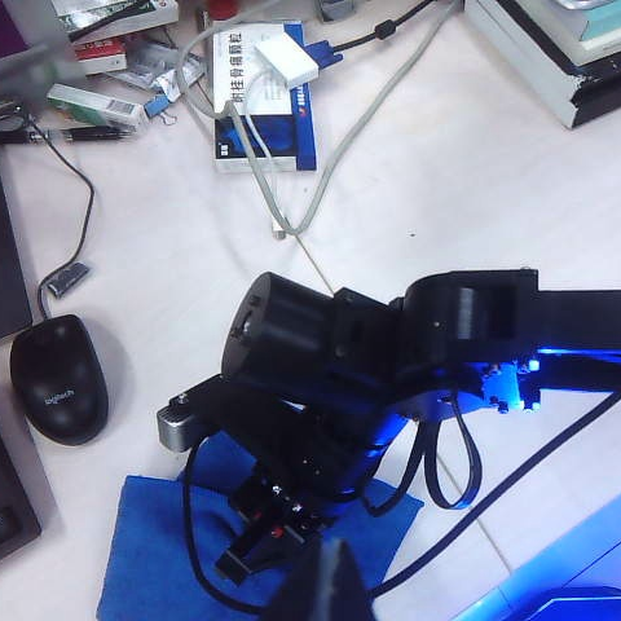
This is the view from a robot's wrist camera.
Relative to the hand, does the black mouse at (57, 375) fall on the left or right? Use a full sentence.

Horizontally, the black mouse at (57, 375) is offset from the gripper to the left.

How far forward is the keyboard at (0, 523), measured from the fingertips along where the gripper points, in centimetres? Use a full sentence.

Looking down the gripper's axis, the fingertips are behind the keyboard at (0, 523) by 21.8 centimetres.

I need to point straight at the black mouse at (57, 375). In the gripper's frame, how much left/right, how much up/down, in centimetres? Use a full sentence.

To line the gripper up with the black mouse at (57, 375) in its own frame, it should move 24.5 centimetres to the left and 18.2 centimetres down.

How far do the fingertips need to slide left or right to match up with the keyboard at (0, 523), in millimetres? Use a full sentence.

Taken left-right from the claw, the keyboard at (0, 523) is located 260 millimetres to the left.

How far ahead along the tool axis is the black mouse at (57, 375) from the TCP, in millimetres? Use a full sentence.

In the pointing direction, the distance still to close between the jaws and the black mouse at (57, 375) is 305 millimetres.

